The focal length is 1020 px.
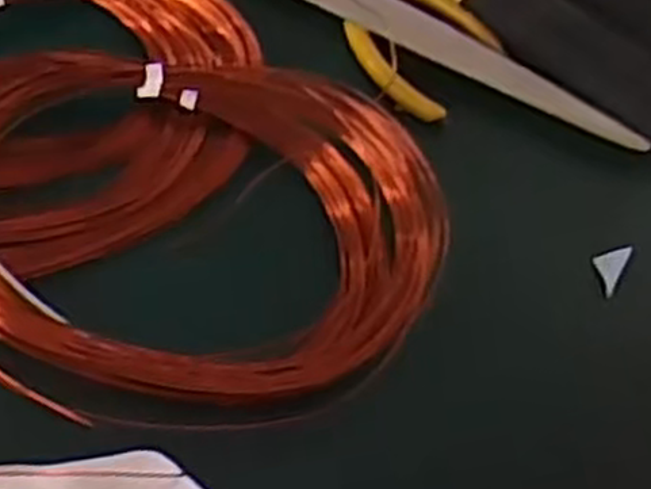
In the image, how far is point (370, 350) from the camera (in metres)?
0.32

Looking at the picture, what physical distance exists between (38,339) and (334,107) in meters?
0.12

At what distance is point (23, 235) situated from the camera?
330mm

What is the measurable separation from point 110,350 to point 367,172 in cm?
10.1

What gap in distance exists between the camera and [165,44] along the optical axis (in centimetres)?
36.2

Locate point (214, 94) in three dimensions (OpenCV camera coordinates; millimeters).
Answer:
(-38, -52, 349)

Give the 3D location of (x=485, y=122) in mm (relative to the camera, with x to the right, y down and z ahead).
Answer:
(55, -43, 373)

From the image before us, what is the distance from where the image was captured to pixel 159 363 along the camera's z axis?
1.046ft

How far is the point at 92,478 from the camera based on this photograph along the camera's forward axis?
0.744 ft

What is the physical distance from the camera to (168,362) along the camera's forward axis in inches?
12.58

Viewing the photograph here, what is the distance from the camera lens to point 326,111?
34.4cm

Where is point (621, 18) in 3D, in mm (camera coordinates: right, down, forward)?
(103, -81, 385)

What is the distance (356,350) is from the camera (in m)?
0.32

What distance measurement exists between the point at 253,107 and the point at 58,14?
0.08 meters

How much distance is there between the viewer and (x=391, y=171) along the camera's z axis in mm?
340

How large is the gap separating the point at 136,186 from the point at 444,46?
122 millimetres
